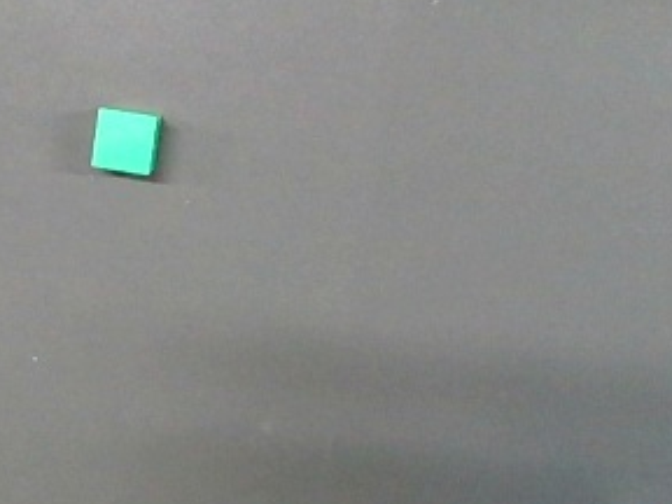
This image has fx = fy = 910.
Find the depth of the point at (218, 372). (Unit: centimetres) 59.4 cm.
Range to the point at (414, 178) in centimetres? 58.9 cm.
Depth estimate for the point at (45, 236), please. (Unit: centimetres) 56.7 cm.
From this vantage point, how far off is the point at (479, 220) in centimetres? 59.9 cm.
